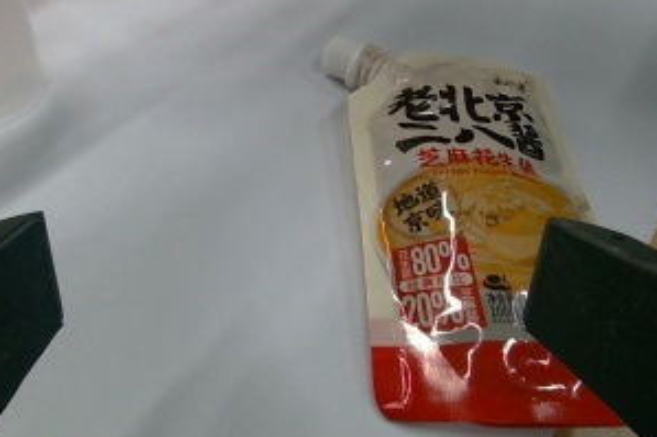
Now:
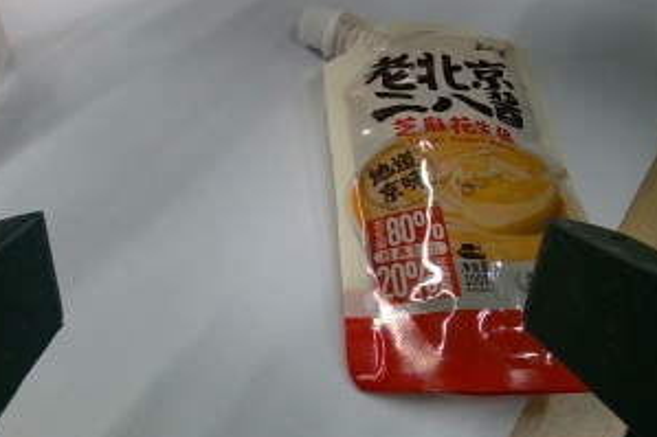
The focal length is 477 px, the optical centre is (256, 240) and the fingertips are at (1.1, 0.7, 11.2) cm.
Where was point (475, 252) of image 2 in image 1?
[501, 284]
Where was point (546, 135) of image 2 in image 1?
[567, 167]
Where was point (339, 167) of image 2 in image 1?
[364, 197]
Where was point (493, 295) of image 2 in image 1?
[518, 326]
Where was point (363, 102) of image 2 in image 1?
[387, 132]
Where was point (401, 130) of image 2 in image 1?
[425, 161]
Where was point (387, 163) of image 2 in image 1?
[412, 193]
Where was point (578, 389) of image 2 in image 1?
[604, 423]
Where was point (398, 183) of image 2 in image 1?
[423, 213]
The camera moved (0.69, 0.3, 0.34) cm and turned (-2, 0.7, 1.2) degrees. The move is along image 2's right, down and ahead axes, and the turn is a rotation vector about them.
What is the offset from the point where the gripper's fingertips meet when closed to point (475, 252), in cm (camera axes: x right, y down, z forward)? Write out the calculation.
In image 1: (501, 284)
Lens distortion: small
With the camera's turn undone = (501, 284) rotated by (2, -0.7, -1.2) degrees = (494, 262)
Disparity in x = 494 - 475 = 19 px
Pixels from centre = 494 - 256 = 238 px
Depth = (focal length * move right - pixels from centre * move ahead) / disparity = (477 * 0.69 - 238 * 0.34) / 19 = (329.13 - 80.92) / 19 = 248.21 / 19 = 13.1 cm
Right of the camera = (x - centre x) * depth / focal length = (475 - 256) * 13.1 / 477 = 6.0 cm
Down from the camera = (y - centre y) * depth / focal length = (252 - 240) * 13.1 / 477 = 0.3 cm
From the fingertips = (right, down, depth) - fingertips = (6.0, 0.3, 13.1) - (1.1, 0.7, 11.2) = (4.9, -0.4, 1.9) cm
Is that point where the fingertips would close? no
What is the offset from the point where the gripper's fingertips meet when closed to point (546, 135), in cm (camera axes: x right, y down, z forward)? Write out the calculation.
In image 1: (567, 167)
Lens distortion: small
With the camera's turn undone = (567, 167) rotated by (2, -0.7, -1.2) degrees = (559, 144)
Disparity in x = 559 - 546 = 13 px
Pixels from centre = 559 - 256 = 303 px
Depth = (focal length * move right - pixels from centre * move ahead) / disparity = (477 * 0.69 - 303 * 0.34) / 13 = (329.13 - 103.02) / 13 = 226.11 / 13 = 17.4 cm
Right of the camera = (x - centre x) * depth / focal length = (546 - 256) * 17.4 / 477 = 10.6 cm
Down from the camera = (y - centre y) * depth / focal length = (135 - 240) * 17.4 / 477 = -3.8 cm
From the fingertips = (right, down, depth) - fingertips = (10.6, -3.8, 17.4) - (1.1, 0.7, 11.2) = (9.5, -4.5, 6.2) cm
Is that point where the fingertips would close? no
